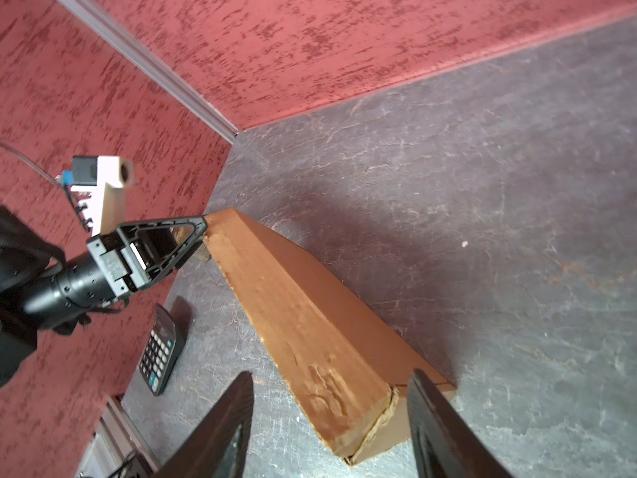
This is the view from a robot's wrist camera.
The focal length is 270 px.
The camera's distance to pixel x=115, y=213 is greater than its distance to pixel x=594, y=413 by 97 mm.
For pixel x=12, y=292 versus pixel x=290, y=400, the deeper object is pixel x=290, y=400.
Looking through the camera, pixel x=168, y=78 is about 699 mm away.
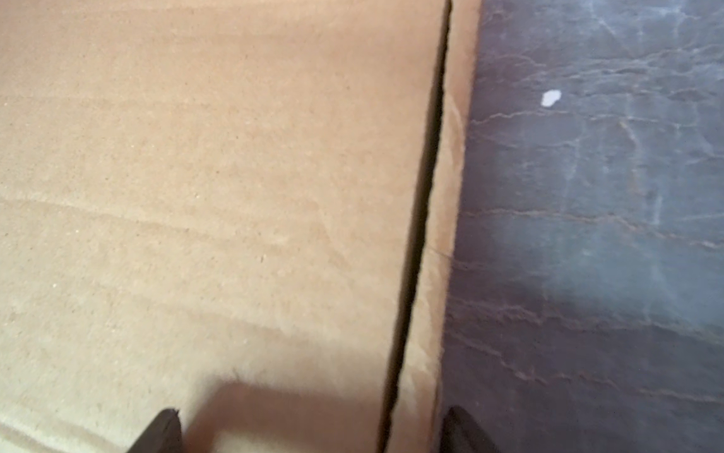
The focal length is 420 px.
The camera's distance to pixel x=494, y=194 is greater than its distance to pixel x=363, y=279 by 57 mm.
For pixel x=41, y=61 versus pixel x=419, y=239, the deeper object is pixel x=41, y=61.
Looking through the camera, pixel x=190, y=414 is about 97 mm away.
